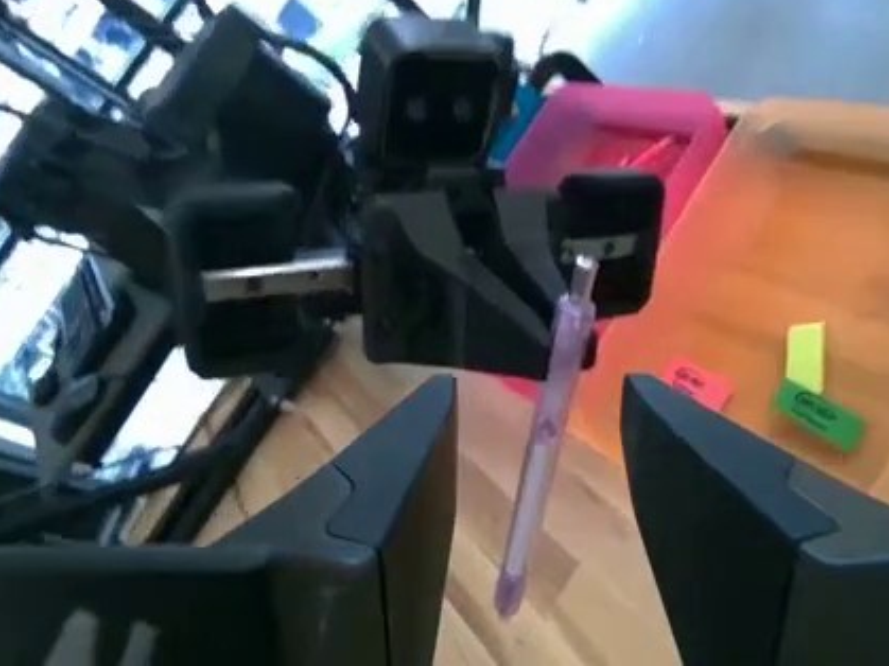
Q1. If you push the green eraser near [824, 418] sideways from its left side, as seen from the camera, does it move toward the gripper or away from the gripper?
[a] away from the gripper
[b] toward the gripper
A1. [a] away from the gripper

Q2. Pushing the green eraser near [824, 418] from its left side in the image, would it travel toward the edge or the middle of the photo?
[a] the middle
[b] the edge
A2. [b] the edge

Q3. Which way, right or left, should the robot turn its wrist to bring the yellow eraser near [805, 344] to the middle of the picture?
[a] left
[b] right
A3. [b] right

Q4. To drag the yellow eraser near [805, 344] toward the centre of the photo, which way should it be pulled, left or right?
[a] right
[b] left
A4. [b] left

